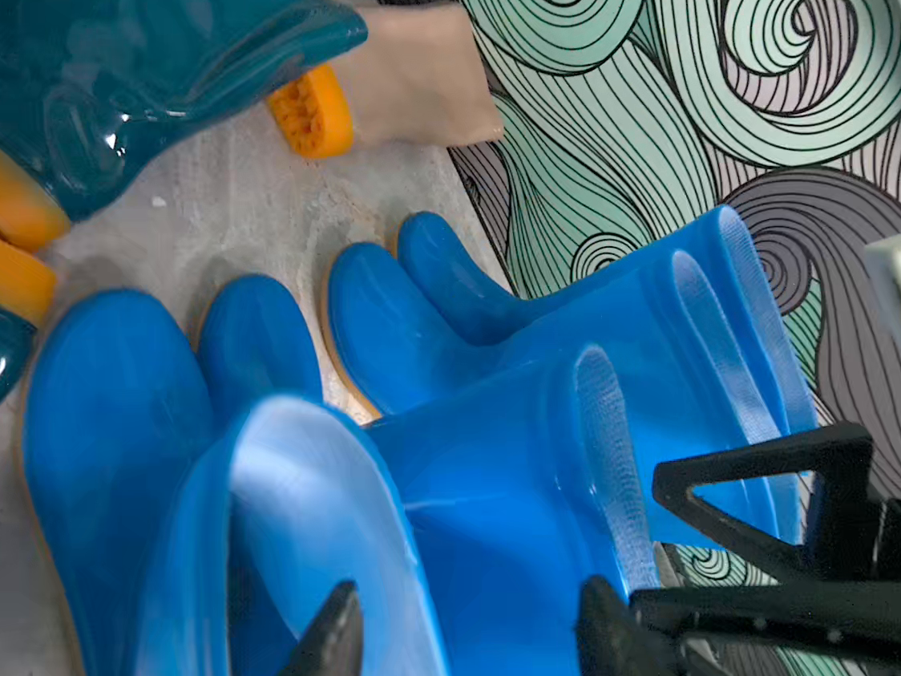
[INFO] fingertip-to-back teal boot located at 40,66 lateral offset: 23.6cm left
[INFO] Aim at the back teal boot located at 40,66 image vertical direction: Up
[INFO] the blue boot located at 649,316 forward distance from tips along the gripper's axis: 18.4cm
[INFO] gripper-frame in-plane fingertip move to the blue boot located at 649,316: 9.3cm right, 5.2cm down
